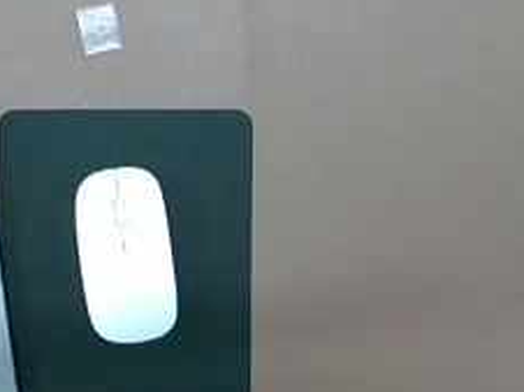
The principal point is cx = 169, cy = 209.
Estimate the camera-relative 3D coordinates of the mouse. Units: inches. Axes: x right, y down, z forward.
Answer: -1.1, 0.6, 21.9
